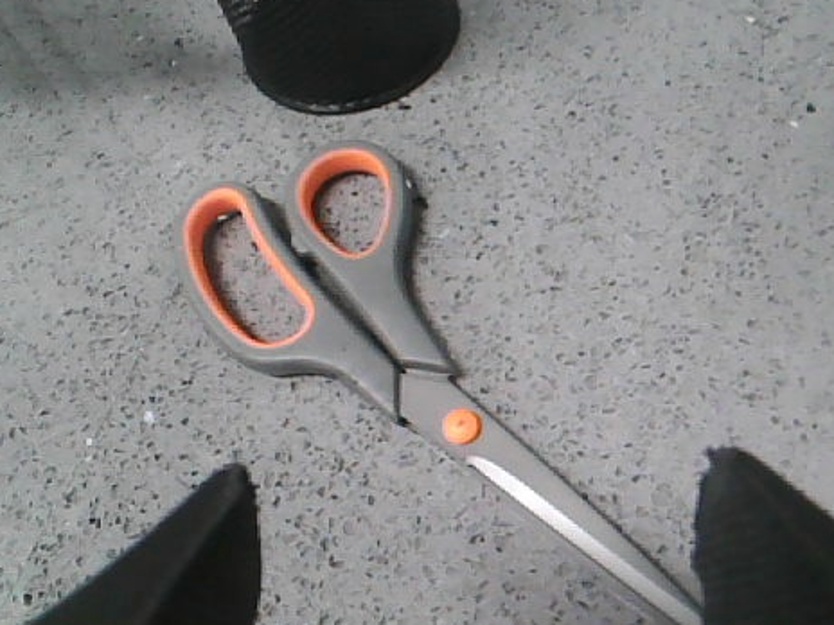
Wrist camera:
> I need the approach-axis distance from the fingertips to the scissors seen at (362, 334). (Unit: millimeters) Answer in JSON.
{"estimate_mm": 135}
> Where's the scissors seen at (362, 334) relative to the claw, left or right? Answer in JSON.
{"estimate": "left"}
